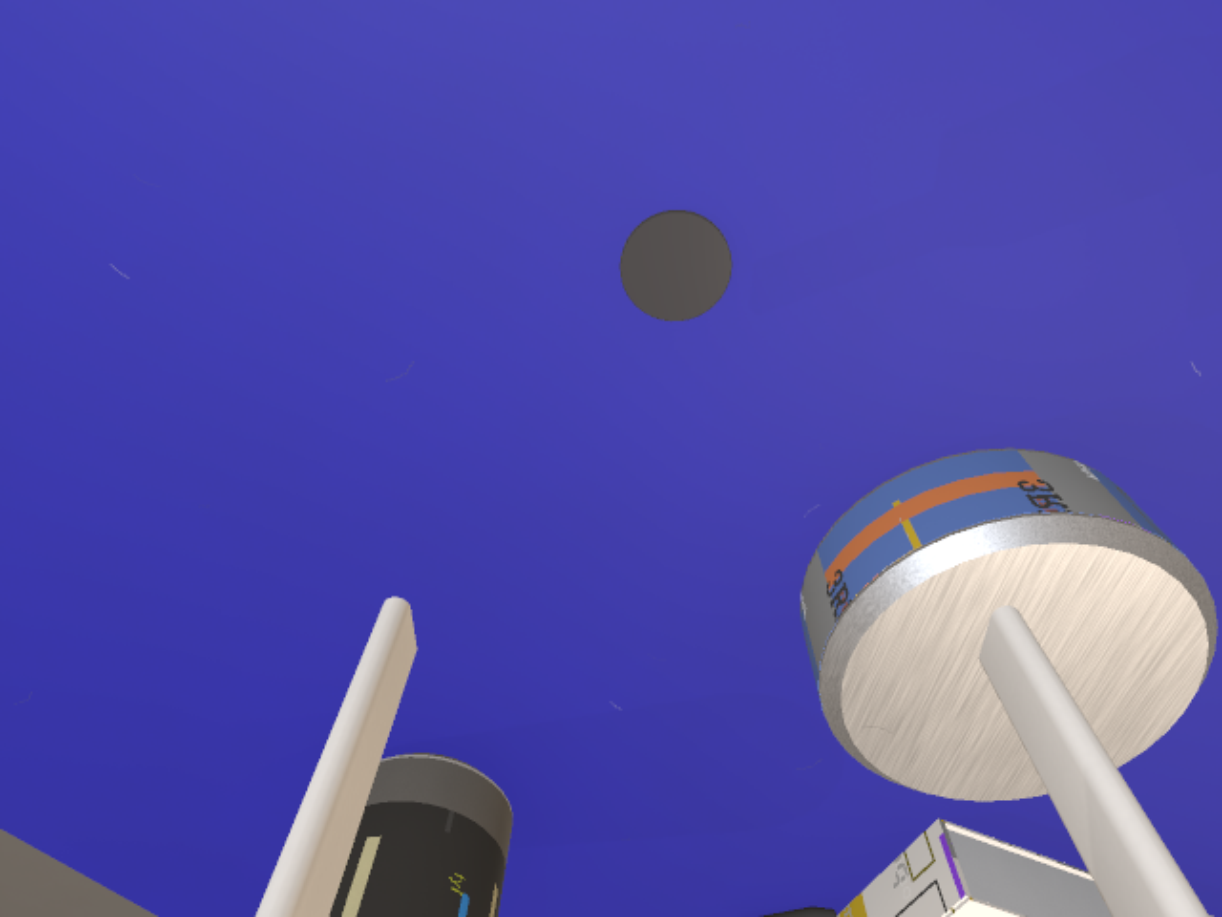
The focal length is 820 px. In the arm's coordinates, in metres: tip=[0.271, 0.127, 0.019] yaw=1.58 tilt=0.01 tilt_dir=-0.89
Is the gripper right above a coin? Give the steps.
Coin: pixel (674, 266)
Going straight down, the gripper lands at: (677, 391)
Error right in the image ≈ -0.002 m
Error up in the image ≈ 0.029 m
Image right, in the arm's axes = (cos(yaw), sin(yaw)) = (cos(1.58), sin(1.58)) = (-0.009, 1.000)
Image up, in the arm's axes = (-sin(yaw), cos(yaw)) = (-1.000, -0.009)
Move = error right * image right + error up * image up = -0.002 * (-0.009, 1.000) + 0.029 * (-1.000, -0.009) = (-0.029, -0.002) m
New position = tip + move = (0.271, 0.127) + (-0.029, -0.002) = (0.242, 0.125) m
Distance to move = sqrt((-0.029)^2 + (-0.002)^2) = 0.029 m
Lined up (within 0.02 m)? 0.029 >= 0.02, so no
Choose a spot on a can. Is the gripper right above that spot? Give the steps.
Can: pixel (938, 595)
Going straight down, the gripper lands at: (677, 391)
Error right in the image ≈ 0.053 m
Error up in the image ≈ -0.029 m
Image right, in the arm's axes = (cos(yaw), sin(yaw)) = (cos(1.58), sin(1.58)) = (-0.009, 1.000)
Image up, in the arm's axes = (-sin(yaw), cos(yaw)) = (-1.000, -0.009)
Move = error right * image right + error up * image up = 0.053 * (-0.009, 1.000) + (-0.029) * (-1.000, -0.009) = (0.029, 0.053) m
New position = tip + move = (0.271, 0.127) + (0.029, 0.053) = (0.300, 0.180) m
Distance to move = sqrt(0.029^2 + 0.053^2) = 0.060 m
Lined up (within 0.02 m)? 0.060 >= 0.02, so no
